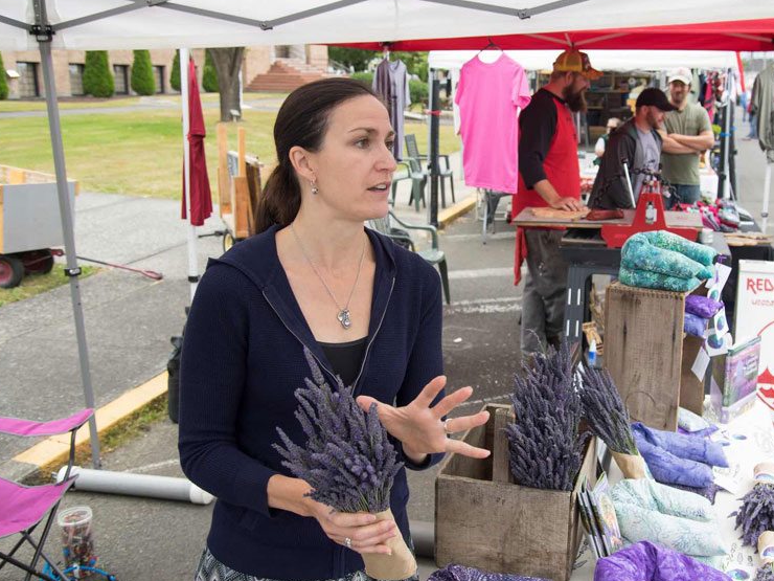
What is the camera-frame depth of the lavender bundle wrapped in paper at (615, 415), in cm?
232.0
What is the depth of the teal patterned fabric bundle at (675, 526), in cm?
211.7
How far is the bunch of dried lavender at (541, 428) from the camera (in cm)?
199.7
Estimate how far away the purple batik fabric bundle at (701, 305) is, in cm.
307.6
